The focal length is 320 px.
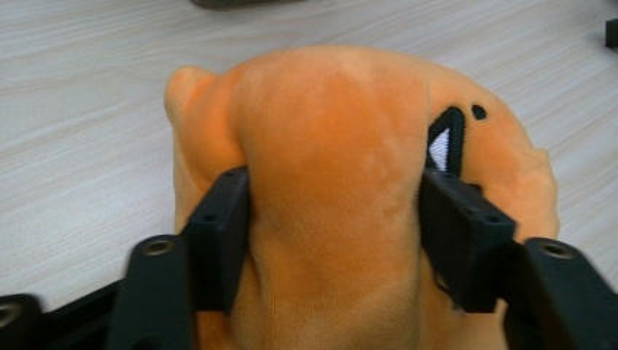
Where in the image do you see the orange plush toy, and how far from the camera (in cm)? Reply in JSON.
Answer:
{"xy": [350, 166], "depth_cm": 9.1}

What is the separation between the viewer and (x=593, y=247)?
0.584 feet

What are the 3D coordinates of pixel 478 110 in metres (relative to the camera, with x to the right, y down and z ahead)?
(0.061, -0.023, 0.113)

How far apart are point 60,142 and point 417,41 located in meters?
0.24

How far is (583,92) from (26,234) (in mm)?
361

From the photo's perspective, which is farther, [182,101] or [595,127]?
[595,127]

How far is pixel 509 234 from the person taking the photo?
69 millimetres

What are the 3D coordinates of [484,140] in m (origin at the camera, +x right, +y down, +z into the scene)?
(0.059, -0.012, 0.105)

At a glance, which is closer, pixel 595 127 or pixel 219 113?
pixel 219 113

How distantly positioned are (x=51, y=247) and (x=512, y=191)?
19.3 centimetres

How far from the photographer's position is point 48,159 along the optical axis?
16.6 centimetres

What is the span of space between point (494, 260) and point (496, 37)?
0.821 ft

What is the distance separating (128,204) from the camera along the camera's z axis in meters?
0.16

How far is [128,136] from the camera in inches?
6.98

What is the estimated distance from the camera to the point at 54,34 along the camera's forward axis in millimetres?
204

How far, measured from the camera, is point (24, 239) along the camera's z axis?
14.7 cm

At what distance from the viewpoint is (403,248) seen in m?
0.09
